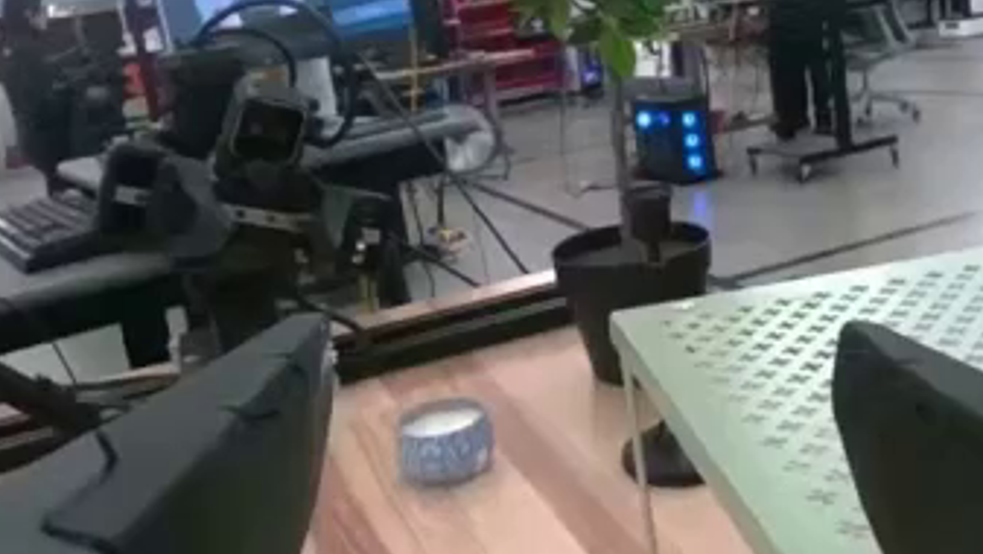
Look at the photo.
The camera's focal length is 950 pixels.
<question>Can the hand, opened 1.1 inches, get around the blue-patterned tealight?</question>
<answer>No</answer>
